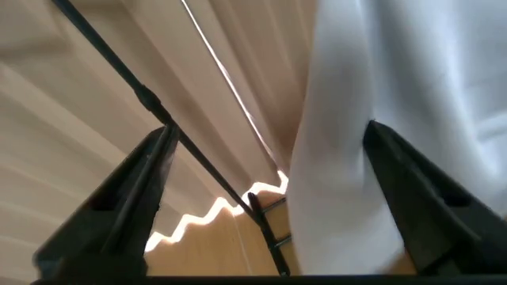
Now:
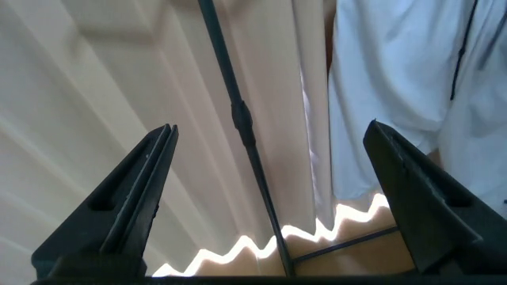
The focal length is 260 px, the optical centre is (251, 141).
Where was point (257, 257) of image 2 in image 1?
[234, 214]
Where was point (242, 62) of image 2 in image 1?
[155, 45]
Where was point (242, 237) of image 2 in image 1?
[217, 199]
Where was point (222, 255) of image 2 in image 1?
[202, 217]
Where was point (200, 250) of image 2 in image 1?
[183, 216]
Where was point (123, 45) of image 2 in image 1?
[37, 52]
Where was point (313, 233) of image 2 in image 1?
[279, 186]
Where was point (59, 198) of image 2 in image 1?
[35, 194]
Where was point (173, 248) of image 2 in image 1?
[157, 219]
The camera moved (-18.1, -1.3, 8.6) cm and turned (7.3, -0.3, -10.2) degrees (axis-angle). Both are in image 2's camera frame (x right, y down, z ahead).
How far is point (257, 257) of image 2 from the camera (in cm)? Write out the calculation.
Same point in image 1: (234, 214)
Lens distortion: small
With the camera's turn undone = (234, 214) rotated by (-7.3, 0.3, 10.2) degrees = (218, 247)
Disparity in x = 218 − 257 = -39 px
Pixels from centre = 218 − 251 = -33 px
Depth = (focal length × move right − pixels from centre × move ahead) ÷ disparity = (260 × (-18.1) − (-33) × 8.6) ÷ (-39) = (-4706 − (-283.8)) ÷ (-39) = -4422.2 ÷ (-39) = 113.4 cm
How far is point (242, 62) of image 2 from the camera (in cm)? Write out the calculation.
Same point in image 1: (155, 45)
Lens distortion: small
With the camera's turn undone = (155, 45) rotated by (-7.3, 0.3, 10.2) degrees = (175, 67)
Disparity in x = 175 − 242 = -67 px
Pixels from centre = 175 − 251 = -76 px
Depth = (focal length × move right − pixels from centre × move ahead) ÷ disparity = (260 × (-18.1) − (-76) × 8.6) ÷ (-67) = (-4706 − (-653.6)) ÷ (-67) = -4052.4 ÷ (-67) = 60.5 cm
